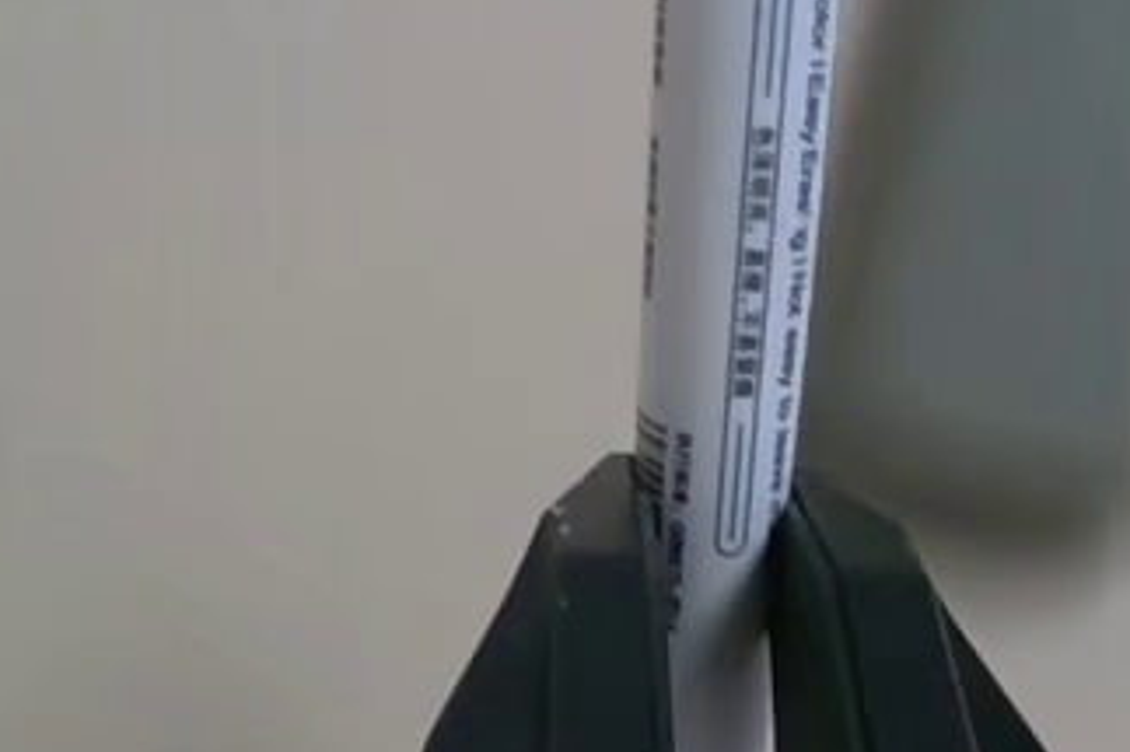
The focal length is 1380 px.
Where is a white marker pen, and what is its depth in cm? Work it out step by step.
Location: (746, 155)
Edge pixels: (648, 216), (816, 223)
Span in the image = sqrt((816 - 648)^2 + (223 - 216)^2) = 168 px
Physical span: about 1.3 cm
Depth = focal length * physical span / span in the image = 1380 * 1.3 / 168 = 10.7 cm
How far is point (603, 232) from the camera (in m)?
0.28
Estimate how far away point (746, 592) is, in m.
0.12
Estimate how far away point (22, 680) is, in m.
0.28
